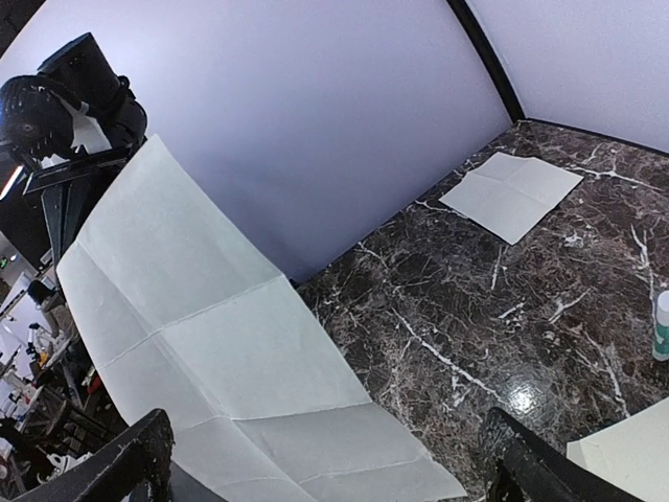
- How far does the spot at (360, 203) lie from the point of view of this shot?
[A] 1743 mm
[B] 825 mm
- [B] 825 mm
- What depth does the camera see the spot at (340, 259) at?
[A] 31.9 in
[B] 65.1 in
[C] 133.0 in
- [A] 31.9 in
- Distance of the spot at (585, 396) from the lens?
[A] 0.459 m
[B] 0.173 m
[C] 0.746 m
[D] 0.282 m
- [D] 0.282 m
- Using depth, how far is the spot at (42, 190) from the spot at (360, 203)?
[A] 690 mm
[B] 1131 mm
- [A] 690 mm
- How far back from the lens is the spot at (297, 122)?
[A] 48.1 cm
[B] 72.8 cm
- [B] 72.8 cm
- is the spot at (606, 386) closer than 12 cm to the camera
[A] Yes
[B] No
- [B] No
